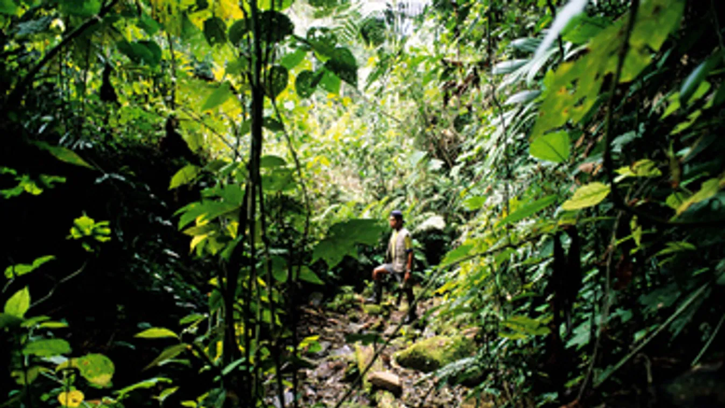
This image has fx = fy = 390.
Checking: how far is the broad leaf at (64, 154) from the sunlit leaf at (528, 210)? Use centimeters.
142.9 cm
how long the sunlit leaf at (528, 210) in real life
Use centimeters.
20.3 cm
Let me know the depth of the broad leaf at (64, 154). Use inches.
45.4 in
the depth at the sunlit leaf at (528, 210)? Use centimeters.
125.9 cm
